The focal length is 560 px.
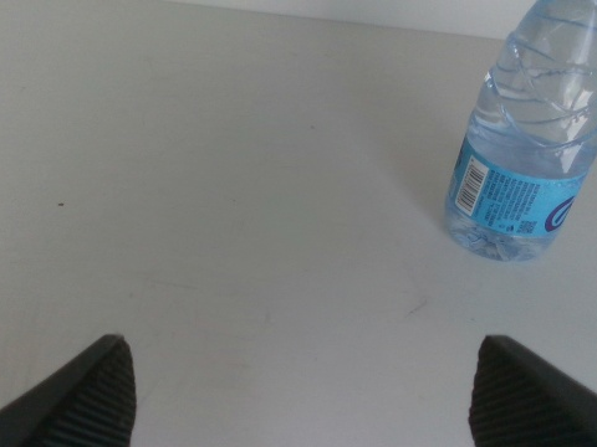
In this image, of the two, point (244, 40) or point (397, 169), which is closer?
point (397, 169)

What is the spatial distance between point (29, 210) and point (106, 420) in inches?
9.91

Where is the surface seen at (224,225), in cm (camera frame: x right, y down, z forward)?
(-4.3, 0.1, 32.3)

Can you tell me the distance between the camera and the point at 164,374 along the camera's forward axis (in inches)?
9.59

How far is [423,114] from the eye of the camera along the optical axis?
0.450 m

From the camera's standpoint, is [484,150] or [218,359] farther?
[484,150]

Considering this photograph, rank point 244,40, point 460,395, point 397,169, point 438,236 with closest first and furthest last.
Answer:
1. point 460,395
2. point 438,236
3. point 397,169
4. point 244,40

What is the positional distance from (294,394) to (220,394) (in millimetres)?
31

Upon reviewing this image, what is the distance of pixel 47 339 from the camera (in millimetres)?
251

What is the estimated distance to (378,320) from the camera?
27.9 centimetres

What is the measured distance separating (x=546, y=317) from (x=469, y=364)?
58 millimetres

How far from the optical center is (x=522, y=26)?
26.8cm

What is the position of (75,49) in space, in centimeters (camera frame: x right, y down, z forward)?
(-19.3, -15.1, 48.2)

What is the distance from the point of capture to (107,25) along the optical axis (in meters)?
0.526

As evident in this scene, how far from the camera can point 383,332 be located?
27.4 cm

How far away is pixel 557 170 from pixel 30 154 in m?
0.308

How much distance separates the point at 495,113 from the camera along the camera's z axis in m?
0.281
